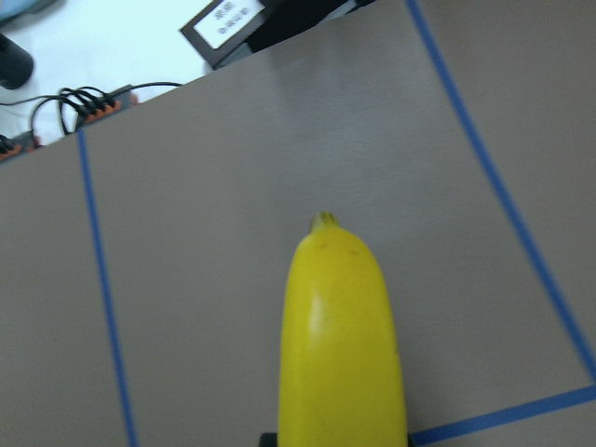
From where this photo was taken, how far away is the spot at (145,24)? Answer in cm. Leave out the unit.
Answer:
67.5
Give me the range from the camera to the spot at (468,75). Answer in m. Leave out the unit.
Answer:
0.398
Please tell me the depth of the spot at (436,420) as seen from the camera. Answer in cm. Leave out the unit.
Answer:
34.4
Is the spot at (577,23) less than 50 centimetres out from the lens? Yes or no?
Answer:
yes
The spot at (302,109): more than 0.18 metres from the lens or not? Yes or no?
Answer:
yes
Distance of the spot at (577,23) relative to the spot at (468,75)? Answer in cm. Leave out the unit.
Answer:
10.2
